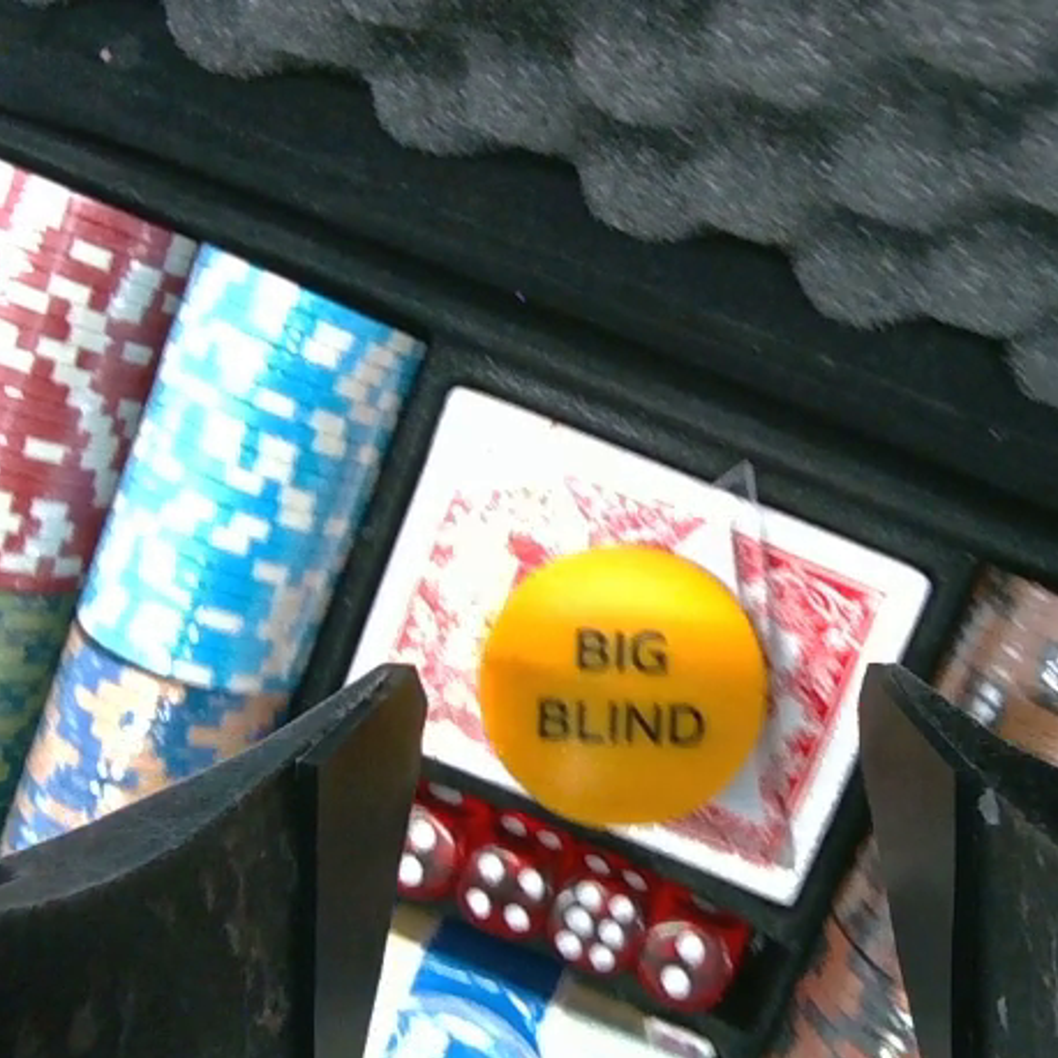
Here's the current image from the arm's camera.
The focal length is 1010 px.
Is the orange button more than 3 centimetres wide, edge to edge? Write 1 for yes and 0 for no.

1

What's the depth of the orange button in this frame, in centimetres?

Around 17 centimetres.

